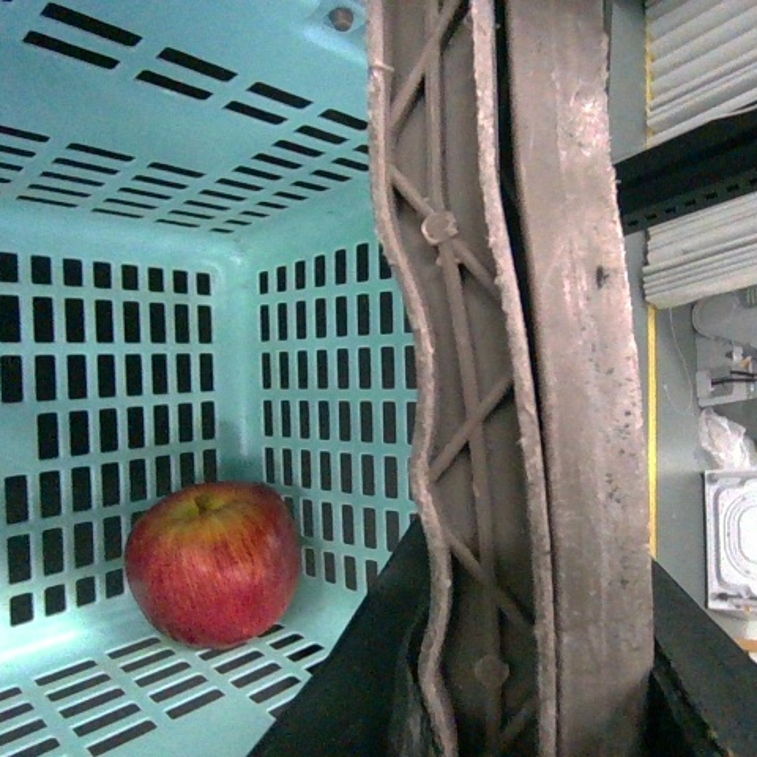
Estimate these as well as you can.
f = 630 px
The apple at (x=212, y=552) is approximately 0.079 meters in width.
